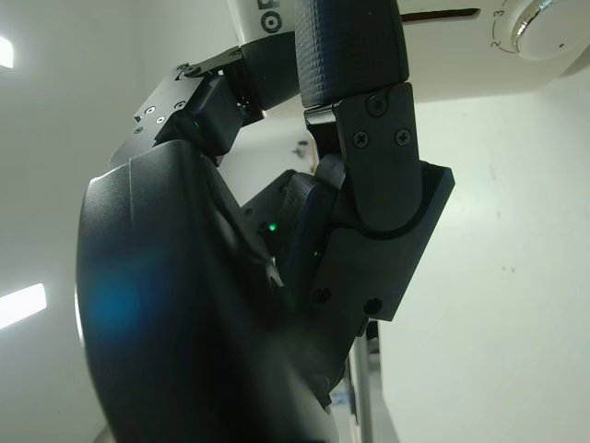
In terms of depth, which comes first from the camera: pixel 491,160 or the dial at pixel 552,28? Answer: the dial at pixel 552,28
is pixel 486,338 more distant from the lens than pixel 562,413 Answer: yes
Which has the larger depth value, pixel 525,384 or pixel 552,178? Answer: pixel 525,384
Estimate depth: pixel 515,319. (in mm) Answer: roughly 204 millimeters
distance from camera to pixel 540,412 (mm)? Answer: roughly 185 millimeters
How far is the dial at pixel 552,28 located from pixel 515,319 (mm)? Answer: roughly 198 millimeters
